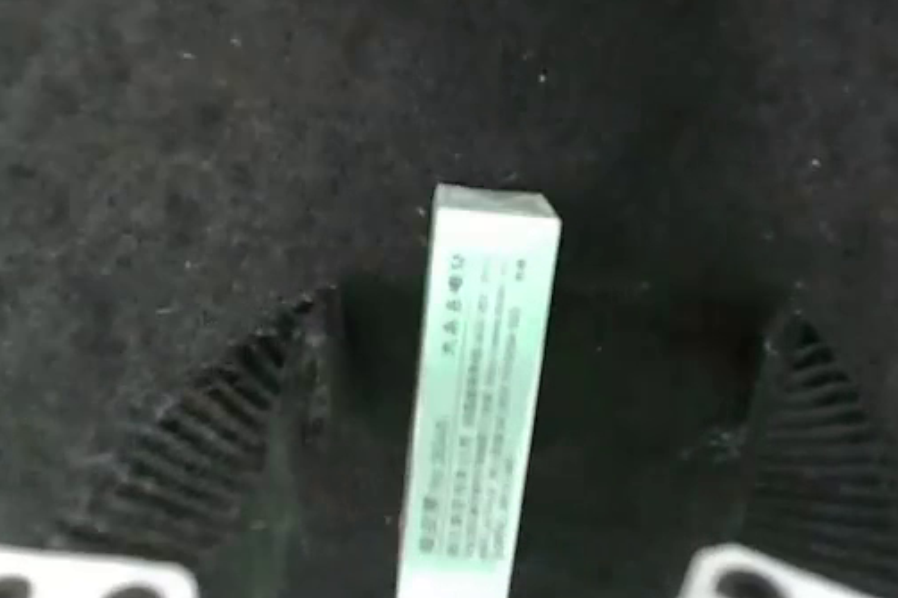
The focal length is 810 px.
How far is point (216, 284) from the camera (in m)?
0.133
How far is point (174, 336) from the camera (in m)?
0.135
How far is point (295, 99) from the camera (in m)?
0.125
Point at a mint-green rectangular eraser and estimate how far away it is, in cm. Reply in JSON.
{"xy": [475, 406], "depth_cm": 11.3}
